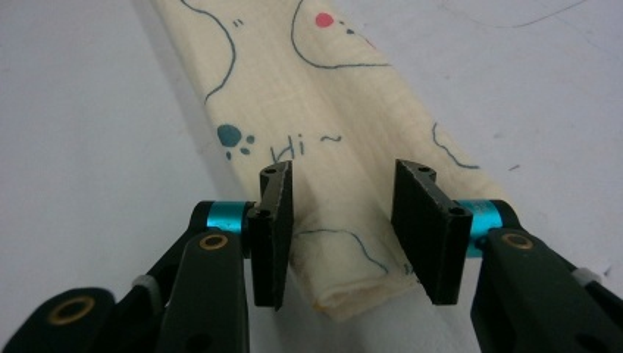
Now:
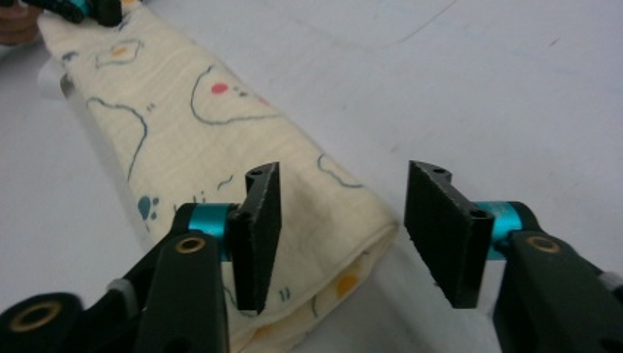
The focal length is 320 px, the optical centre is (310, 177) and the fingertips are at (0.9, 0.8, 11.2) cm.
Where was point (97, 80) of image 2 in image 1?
out of view
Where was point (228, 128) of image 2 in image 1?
[335, 76]
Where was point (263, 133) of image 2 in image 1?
[375, 87]
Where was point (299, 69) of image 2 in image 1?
[400, 22]
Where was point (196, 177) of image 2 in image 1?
[293, 118]
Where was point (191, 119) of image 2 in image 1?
[291, 54]
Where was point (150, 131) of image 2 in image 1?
[239, 52]
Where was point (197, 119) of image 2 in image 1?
[299, 57]
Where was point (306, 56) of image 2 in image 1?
[409, 11]
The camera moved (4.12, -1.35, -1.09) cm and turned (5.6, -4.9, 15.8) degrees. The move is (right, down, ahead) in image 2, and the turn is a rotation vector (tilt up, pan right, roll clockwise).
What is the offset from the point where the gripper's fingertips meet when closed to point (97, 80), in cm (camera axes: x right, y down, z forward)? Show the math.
Match in image 1: out of view, so can't triangulate
Depth ~ 18.5 cm
Right of the camera = (x - centre x) * depth / focal length = (97 - 310) * 18.5 / 320 = -12.3 cm
Down from the camera = (y - centre y) * depth / focal length = (80 - 177) * 18.5 / 320 = -5.6 cm
Offset = (right, down, depth) - fingertips = (-12.3, -5.6, 18.5) - (0.9, 0.8, 11.2) = (-13.2, -6.4, 7.3) cm
Between the fingers? no
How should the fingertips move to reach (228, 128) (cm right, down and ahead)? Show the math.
Match in image 1: (335, 76)
Lens distortion: small
With the camera's turn undone = (335, 76) rotated by (-5.6, 4.9, -15.8) degrees = (338, 102)
Parallax in x = 338 - 228 = 110 px
Pixels from centre = 338 - 310 = 28 px
Depth = (focal length * move right - pixels from centre * move ahead) / parallax = (320 * 4.12 - 28 * (-1.09)) / 110 = (1318.4 - (-30.52)) / 110 = 1348.92 / 110 = 12.3 cm
Right of the camera = (x - centre x) * depth / focal length = (228 - 310) * 12.3 / 320 = -3.2 cm
Down from the camera = (y - centre y) * depth / focal length = (128 - 177) * 12.3 / 320 = -1.9 cm
Offset = (right, down, depth) - fingertips = (-3.2, -1.9, 12.3) - (0.9, 0.8, 11.2) = (-4.1, -2.7, 1.1) cm
Between the fingers? no
